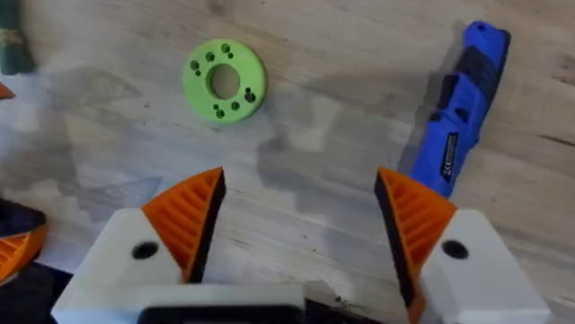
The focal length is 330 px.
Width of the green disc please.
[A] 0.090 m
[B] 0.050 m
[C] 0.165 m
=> A
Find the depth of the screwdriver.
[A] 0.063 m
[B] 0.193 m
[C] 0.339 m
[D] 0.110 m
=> C
